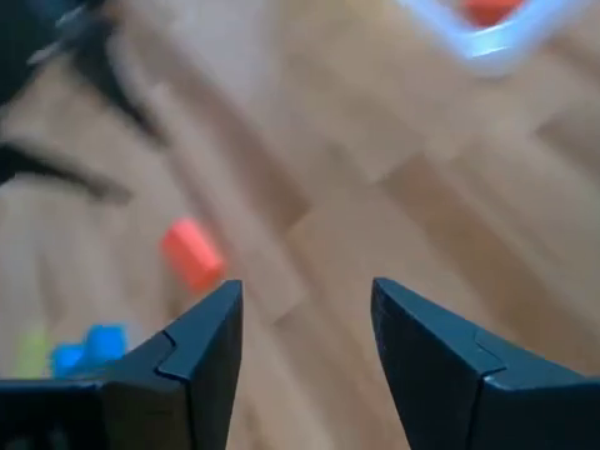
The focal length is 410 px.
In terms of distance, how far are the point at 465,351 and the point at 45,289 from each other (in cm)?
46.9

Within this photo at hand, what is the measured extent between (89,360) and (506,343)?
0.357 meters

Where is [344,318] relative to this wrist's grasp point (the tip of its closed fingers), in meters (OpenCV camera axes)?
(0.028, 0.047, 0.180)

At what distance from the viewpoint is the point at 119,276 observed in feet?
1.248

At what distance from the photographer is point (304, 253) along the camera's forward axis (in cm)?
31.2

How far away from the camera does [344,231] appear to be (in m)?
0.303

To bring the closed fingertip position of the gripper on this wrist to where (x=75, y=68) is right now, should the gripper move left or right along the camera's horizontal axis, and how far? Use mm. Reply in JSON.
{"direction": "left", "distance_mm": 107}

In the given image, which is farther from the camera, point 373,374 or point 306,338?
point 306,338

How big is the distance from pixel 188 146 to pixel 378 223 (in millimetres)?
198

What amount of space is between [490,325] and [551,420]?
0.227m

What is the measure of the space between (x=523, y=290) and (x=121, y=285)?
33.1 centimetres

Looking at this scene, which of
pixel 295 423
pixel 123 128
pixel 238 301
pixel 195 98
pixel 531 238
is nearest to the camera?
pixel 238 301

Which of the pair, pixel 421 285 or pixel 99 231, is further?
pixel 99 231

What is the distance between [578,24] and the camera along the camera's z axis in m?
0.271

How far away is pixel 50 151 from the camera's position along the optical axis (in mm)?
462

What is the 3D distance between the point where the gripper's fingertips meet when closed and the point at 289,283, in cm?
20.4

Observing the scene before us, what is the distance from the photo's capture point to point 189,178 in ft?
1.218

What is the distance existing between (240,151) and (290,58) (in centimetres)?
9.3

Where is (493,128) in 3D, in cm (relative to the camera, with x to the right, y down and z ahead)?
(12.8, -6.5, 27.8)

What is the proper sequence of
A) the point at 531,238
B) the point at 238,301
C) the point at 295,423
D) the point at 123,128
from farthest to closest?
the point at 123,128 → the point at 295,423 → the point at 531,238 → the point at 238,301

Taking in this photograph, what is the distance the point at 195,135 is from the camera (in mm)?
380

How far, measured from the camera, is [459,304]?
264 millimetres

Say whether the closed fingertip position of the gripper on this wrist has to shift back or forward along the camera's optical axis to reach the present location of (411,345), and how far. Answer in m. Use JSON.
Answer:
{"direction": "back", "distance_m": 0.027}

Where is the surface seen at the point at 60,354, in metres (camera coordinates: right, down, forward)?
(-0.219, 0.118, 0.353)

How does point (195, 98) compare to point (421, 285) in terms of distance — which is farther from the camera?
point (195, 98)

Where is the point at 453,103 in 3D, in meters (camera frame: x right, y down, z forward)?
(0.107, -0.086, 0.292)

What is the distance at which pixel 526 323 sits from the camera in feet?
0.811
